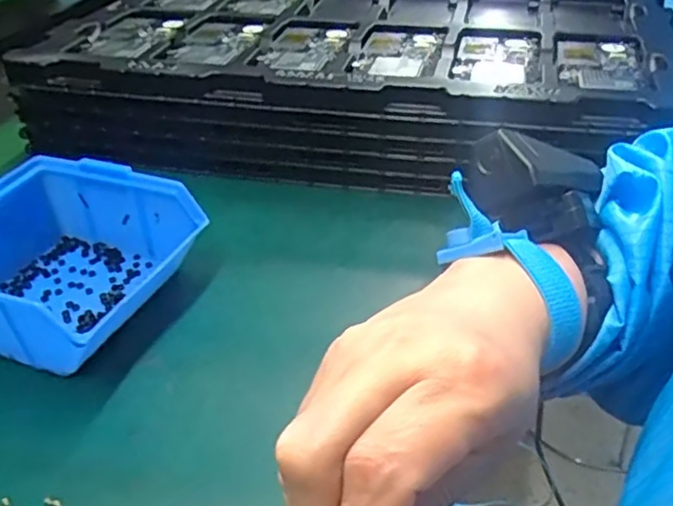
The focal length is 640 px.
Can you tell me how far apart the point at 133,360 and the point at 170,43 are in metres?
0.329

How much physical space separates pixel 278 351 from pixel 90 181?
171mm

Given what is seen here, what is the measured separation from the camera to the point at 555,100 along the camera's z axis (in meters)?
0.452

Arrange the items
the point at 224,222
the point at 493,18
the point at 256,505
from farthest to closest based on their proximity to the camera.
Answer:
the point at 493,18
the point at 224,222
the point at 256,505

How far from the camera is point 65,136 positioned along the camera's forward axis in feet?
1.820

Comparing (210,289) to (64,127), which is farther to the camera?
(64,127)

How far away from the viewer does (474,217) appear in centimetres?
25.4

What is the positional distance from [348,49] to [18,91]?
276mm

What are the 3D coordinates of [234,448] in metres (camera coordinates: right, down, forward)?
(-0.052, 0.099, 0.327)

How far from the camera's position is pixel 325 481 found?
0.487 feet

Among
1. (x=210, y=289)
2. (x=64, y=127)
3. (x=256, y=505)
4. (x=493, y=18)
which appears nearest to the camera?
(x=256, y=505)

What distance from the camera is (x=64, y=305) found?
406mm

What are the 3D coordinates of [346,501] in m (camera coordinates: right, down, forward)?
(0.002, 0.058, 0.150)

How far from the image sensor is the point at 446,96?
1.515ft

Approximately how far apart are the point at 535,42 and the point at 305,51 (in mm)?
203

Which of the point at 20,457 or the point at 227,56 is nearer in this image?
the point at 20,457

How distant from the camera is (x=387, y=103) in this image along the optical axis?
479 millimetres

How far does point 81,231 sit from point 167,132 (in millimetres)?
118

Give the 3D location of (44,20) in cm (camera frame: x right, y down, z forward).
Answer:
(-44.3, -35.2, 99.2)

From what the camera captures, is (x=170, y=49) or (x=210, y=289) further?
(x=170, y=49)

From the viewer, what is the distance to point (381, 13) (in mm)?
638

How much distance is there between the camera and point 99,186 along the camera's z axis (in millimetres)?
428

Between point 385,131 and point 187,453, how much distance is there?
0.902 ft
